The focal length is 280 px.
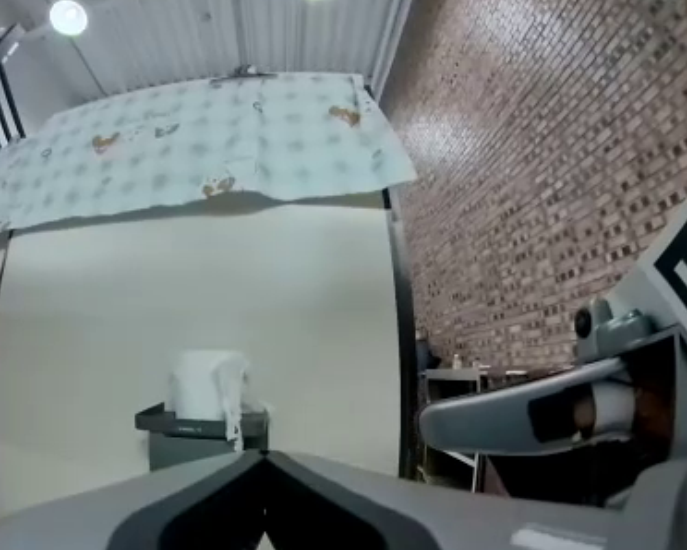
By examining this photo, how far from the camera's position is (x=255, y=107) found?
562 mm

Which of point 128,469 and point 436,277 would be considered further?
point 436,277

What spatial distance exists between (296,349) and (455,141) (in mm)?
3096

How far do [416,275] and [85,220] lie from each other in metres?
3.550

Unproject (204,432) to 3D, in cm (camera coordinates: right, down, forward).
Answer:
(-15.9, 19.1, 27.1)

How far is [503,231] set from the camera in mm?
2263

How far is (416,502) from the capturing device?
6.4 centimetres

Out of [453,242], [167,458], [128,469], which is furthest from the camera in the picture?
[453,242]

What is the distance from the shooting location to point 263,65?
4.098 meters

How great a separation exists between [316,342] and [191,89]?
690 mm

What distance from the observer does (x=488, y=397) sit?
0.337 feet

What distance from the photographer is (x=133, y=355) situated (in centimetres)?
36.8

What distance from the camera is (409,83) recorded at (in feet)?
11.952

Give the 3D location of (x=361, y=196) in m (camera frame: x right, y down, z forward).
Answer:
(0.037, -0.152, 0.553)

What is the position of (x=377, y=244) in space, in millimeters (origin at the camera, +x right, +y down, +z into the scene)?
(62, -55, 523)

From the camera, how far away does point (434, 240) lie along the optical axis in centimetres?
328.8

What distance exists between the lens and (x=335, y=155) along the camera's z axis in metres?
0.554

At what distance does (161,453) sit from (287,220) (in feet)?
1.405

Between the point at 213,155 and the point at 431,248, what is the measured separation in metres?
3.109

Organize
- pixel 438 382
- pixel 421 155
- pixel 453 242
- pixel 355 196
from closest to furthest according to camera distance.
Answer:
pixel 355 196 < pixel 438 382 < pixel 453 242 < pixel 421 155

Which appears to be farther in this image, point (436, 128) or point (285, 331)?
point (436, 128)

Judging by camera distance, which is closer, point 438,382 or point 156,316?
point 156,316

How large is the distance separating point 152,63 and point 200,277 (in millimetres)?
5337
